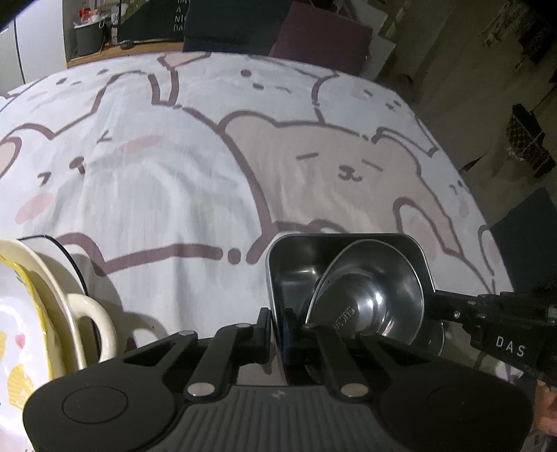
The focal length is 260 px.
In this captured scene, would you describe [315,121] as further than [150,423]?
Yes

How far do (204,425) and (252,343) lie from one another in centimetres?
5.5

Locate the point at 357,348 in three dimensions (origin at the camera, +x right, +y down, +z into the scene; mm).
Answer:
(30, 36, 91)

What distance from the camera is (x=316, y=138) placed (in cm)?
33.1

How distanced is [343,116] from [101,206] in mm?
378

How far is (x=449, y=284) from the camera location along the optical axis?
288 mm

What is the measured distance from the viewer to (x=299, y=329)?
0.380 ft

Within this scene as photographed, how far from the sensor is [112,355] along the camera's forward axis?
0.106 m

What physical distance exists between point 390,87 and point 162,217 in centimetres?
285.3

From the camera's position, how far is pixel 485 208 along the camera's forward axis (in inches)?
69.44

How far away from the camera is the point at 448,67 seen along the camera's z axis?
171.0 centimetres

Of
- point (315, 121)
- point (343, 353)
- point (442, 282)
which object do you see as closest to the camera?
point (343, 353)

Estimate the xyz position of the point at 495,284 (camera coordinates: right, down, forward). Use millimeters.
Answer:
(373, 51, 327)

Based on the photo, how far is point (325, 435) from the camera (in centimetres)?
4.3

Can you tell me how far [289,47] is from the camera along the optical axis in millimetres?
1346

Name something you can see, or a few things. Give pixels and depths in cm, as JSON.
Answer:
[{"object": "bear-print bench cloth", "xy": [174, 174], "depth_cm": 24.3}, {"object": "round steel bowl", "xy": [376, 299], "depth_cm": 19.4}, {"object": "square steel tray", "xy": [279, 271], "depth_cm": 18.2}]

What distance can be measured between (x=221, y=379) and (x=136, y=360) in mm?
32

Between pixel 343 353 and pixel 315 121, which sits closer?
pixel 343 353
